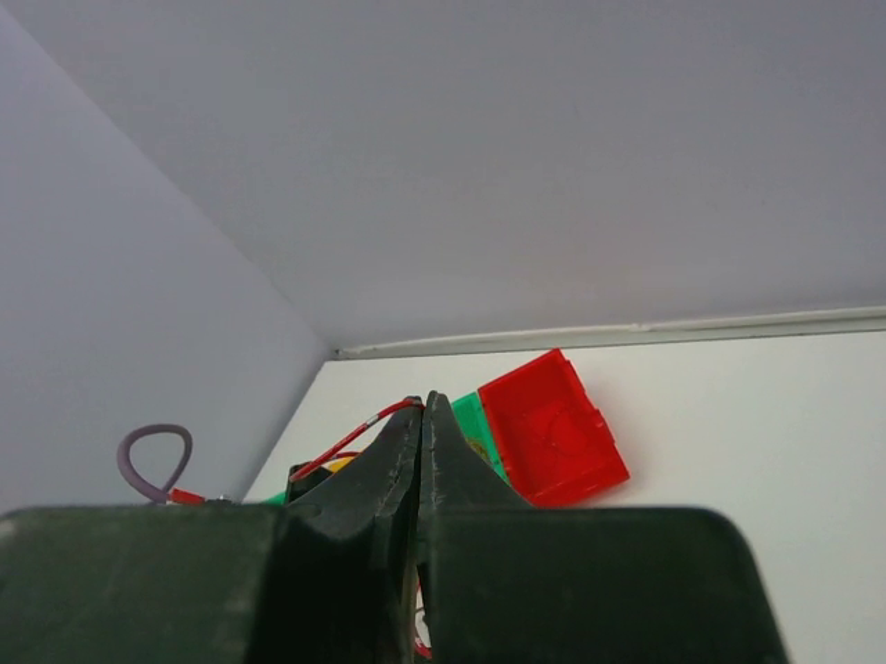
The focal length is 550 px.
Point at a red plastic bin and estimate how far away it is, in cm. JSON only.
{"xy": [555, 443], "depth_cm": 68.7}
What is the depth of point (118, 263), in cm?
80.0
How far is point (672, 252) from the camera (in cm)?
66.0
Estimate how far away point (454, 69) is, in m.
0.574
